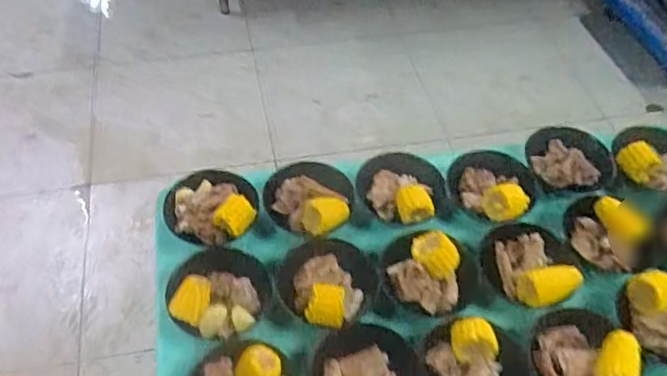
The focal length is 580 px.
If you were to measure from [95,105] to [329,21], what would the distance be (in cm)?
83.2

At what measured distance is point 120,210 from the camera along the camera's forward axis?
162.7 centimetres

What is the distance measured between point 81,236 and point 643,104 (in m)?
2.029

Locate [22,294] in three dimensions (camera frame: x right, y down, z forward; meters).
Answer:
(-0.799, 0.275, 1.450)

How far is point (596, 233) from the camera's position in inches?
34.64

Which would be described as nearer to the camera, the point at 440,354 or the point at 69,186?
the point at 440,354

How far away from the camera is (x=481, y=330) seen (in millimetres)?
741

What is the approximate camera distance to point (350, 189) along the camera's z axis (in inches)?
35.20

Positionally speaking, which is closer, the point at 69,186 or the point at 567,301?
the point at 567,301

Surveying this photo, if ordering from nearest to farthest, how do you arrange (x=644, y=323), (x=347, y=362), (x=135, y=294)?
(x=347, y=362), (x=644, y=323), (x=135, y=294)

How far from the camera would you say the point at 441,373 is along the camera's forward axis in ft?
2.473

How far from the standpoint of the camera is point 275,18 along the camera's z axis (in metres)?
1.923

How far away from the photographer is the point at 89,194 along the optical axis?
1653mm

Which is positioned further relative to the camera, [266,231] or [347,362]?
[266,231]

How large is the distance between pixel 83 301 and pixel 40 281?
0.392 ft

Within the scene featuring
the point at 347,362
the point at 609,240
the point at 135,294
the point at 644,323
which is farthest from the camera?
the point at 135,294

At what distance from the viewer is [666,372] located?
0.783 meters

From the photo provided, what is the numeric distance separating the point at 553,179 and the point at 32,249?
131.0cm

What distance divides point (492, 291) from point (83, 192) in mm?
1251

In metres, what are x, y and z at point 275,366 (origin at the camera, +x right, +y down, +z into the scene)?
(-0.070, 0.216, 0.696)

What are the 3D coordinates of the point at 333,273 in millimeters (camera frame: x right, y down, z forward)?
(-1, 118, 796)

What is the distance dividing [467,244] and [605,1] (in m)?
2.144

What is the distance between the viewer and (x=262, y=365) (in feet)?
2.269
